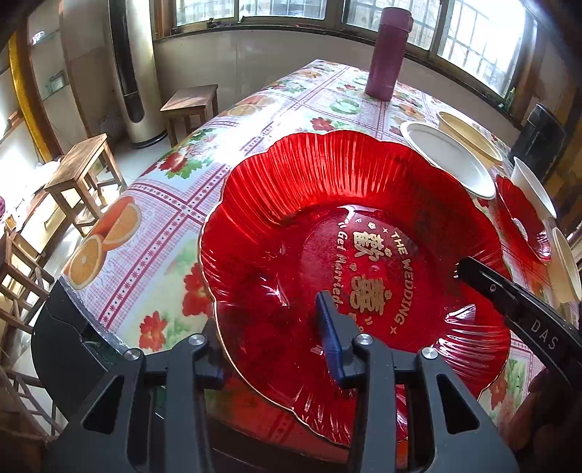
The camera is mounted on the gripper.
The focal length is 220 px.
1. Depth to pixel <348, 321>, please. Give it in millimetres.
91 millimetres
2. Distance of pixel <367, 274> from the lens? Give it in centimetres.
13.9 centimetres
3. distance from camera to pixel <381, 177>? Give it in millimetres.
161 millimetres
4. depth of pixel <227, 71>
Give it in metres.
1.208 metres
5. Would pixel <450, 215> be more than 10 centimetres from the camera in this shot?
yes
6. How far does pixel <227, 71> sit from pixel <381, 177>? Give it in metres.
1.583 metres
